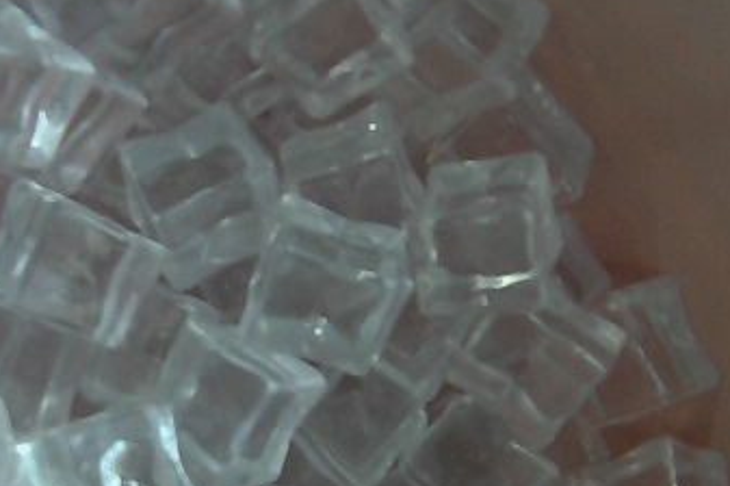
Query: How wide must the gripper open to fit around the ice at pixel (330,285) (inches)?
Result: I'd estimate 1.1 inches.
